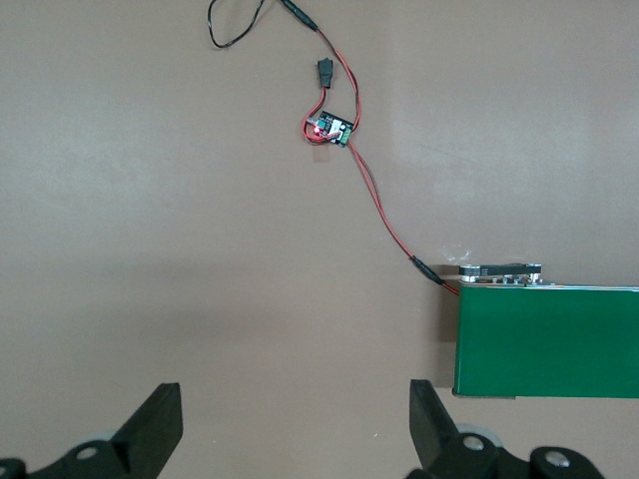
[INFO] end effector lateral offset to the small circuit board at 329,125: right 20 mm
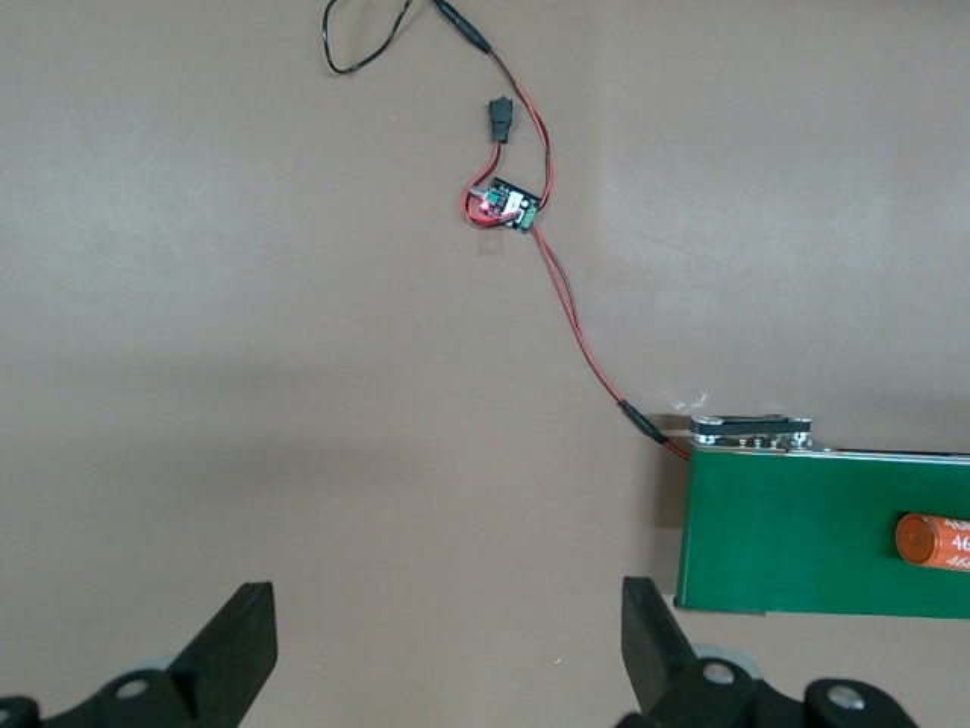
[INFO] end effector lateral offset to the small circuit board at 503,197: right 23 mm
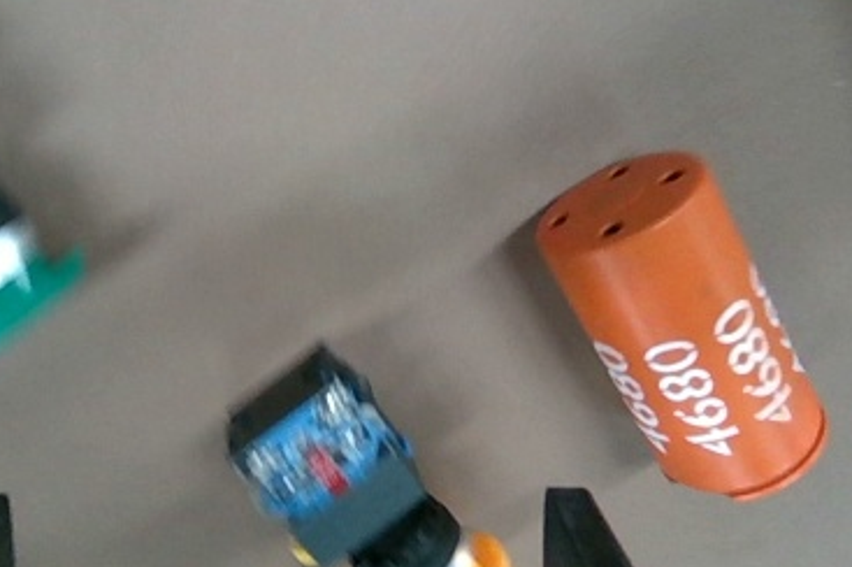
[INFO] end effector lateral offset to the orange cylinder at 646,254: right 80 mm
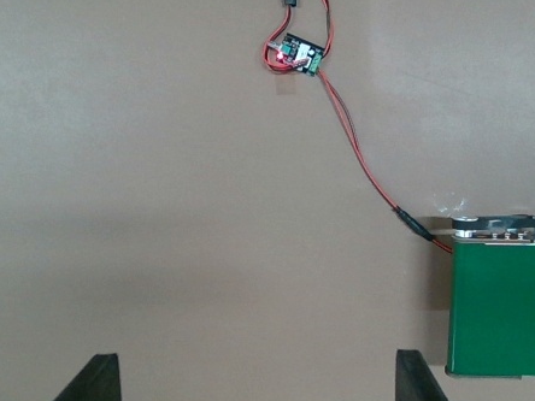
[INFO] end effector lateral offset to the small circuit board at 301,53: right 23 mm
